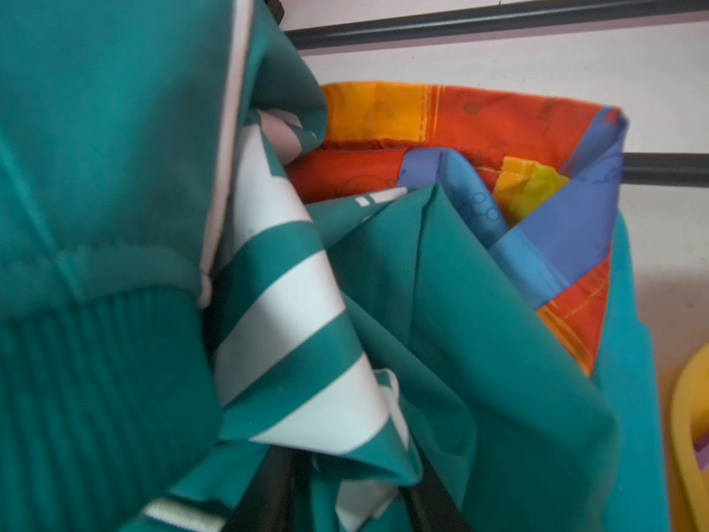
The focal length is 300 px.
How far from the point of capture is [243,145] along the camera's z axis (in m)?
0.076

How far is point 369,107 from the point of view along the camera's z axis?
0.409 ft

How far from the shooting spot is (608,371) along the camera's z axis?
0.328 feet

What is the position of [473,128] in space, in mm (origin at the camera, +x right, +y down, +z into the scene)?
(46, -50, 117)

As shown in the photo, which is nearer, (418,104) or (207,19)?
(207,19)

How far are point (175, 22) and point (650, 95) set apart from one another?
1.155ft

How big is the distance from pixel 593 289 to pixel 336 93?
0.118 meters

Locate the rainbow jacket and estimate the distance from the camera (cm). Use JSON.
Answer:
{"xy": [460, 119], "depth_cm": 11.7}

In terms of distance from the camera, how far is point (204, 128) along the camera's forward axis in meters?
0.065

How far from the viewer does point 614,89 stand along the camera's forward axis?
0.265 m

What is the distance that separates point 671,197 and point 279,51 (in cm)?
28.0

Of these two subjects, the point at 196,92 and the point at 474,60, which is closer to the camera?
the point at 196,92

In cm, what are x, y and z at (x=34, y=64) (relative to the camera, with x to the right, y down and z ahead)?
(-5.0, -2.9, 4.4)

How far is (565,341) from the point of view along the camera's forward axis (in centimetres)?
10.3

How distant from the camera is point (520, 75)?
293 millimetres

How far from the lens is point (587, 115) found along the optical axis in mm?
102

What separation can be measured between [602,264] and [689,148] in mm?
227

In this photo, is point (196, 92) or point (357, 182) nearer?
point (196, 92)
